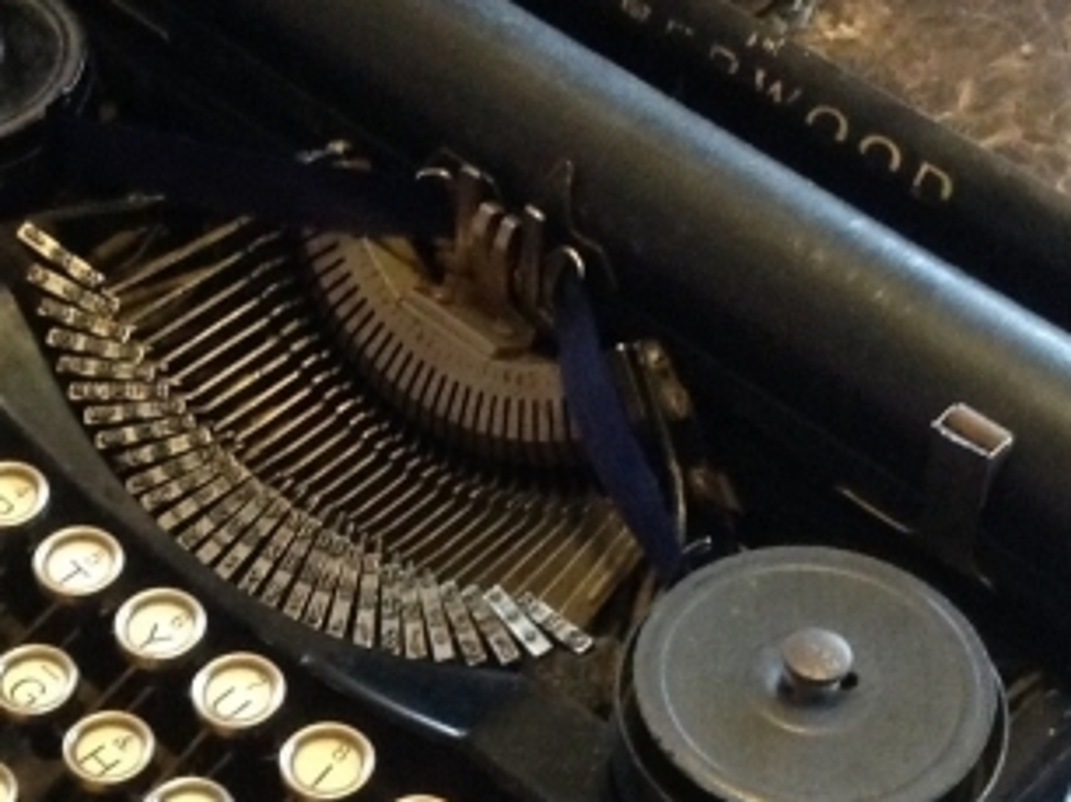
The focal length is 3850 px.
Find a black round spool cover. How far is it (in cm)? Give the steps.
Location: (831, 737)
Edge pixels: (635, 660), (992, 733)
Size in pixels = sqrt((992 - 635)**2 + (733 - 660)**2) = 364 px
Actual size ~ 5.0 cm
Distance = focal length * actual size / size in pixels = 3850 * 5.0 / 364 = 52.9 cm
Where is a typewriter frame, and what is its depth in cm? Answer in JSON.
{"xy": [432, 698], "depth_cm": 56.4}
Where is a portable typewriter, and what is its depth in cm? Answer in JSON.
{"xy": [358, 590], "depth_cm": 59.0}
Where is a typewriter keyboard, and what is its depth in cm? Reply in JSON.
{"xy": [71, 779], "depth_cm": 59.5}
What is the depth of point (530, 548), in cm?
59.9
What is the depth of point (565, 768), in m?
0.549
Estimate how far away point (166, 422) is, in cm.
60.8
